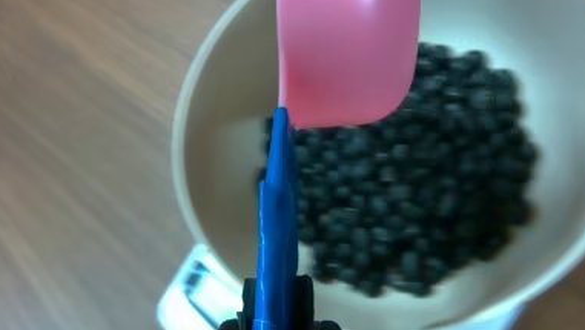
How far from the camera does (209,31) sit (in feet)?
1.209

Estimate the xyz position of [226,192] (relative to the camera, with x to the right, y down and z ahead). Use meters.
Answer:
(-0.030, 0.012, 0.224)

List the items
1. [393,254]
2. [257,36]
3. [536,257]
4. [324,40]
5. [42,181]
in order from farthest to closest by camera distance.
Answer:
1. [42,181]
2. [257,36]
3. [393,254]
4. [536,257]
5. [324,40]

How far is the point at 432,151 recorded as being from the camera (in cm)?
21.3

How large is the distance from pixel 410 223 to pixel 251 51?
0.108 metres

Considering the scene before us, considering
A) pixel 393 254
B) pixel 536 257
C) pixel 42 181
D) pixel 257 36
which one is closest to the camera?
pixel 536 257

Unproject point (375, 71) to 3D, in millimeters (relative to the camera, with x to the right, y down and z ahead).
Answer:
(21, -23, 124)

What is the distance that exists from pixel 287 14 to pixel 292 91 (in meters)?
0.019

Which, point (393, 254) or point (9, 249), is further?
point (9, 249)

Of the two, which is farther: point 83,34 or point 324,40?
point 83,34

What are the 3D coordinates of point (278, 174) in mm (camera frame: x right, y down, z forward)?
(-3, 2, 100)

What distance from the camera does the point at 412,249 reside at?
21.0cm

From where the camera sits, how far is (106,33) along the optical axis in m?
0.413

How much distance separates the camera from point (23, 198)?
1.258ft

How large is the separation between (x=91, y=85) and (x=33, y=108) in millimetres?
63

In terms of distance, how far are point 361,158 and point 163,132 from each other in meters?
0.181

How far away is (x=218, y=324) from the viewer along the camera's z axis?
267mm

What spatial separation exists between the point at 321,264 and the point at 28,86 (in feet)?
1.115

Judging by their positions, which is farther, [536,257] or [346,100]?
[536,257]

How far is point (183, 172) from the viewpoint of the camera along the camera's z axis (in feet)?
0.671

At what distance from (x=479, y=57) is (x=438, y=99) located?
0.030m

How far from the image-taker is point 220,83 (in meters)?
0.230

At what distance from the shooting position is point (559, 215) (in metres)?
0.184
